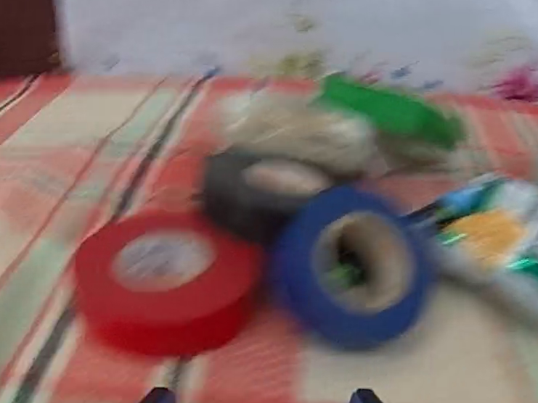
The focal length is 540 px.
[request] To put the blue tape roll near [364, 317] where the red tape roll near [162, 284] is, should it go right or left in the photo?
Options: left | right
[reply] left
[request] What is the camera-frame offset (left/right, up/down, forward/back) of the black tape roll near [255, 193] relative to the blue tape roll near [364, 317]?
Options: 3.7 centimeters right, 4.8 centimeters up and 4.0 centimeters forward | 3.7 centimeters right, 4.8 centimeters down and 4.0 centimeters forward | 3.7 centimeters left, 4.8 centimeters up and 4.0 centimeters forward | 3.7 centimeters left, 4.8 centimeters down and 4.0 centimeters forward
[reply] 3.7 centimeters left, 4.8 centimeters up and 4.0 centimeters forward
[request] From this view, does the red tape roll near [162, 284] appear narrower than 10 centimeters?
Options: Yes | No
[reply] Yes
